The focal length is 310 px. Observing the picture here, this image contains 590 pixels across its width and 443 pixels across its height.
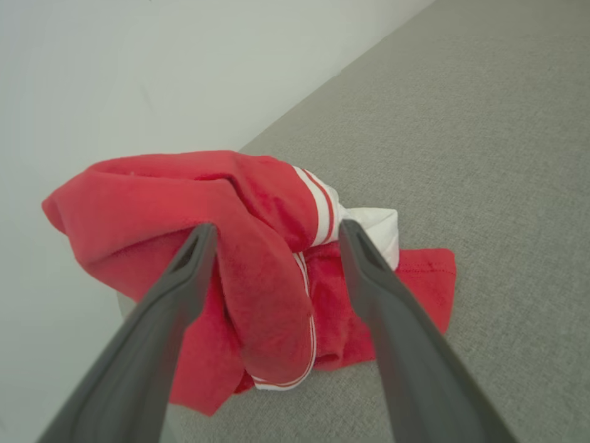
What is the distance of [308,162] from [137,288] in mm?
257

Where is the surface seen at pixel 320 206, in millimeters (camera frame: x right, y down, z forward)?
(13, -8, 167)

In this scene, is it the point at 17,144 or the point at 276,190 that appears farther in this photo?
the point at 17,144

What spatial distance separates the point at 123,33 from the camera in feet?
1.251

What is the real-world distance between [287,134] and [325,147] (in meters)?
0.085

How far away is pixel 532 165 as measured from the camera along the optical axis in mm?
245

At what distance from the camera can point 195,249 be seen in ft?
0.313

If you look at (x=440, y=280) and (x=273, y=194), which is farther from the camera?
(x=440, y=280)

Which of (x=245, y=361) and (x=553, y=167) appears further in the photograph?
(x=553, y=167)

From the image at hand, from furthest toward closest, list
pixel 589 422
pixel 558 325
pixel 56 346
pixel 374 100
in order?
pixel 56 346
pixel 374 100
pixel 558 325
pixel 589 422

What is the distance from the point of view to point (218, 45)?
1.541ft

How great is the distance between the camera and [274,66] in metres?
0.548

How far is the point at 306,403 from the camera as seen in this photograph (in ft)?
0.566

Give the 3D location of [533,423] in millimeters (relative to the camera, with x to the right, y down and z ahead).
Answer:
(110, 93, 150)

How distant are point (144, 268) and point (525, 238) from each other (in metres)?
0.226

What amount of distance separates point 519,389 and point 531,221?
0.358 feet

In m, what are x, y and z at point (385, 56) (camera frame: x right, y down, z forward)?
(0.129, -0.237, 0.457)

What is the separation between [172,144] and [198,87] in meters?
0.099

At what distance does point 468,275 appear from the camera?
0.207 m

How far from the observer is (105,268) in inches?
4.90

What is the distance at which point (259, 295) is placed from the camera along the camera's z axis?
137 millimetres

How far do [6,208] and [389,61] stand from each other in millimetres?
557

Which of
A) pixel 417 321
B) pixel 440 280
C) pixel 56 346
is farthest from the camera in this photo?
pixel 56 346
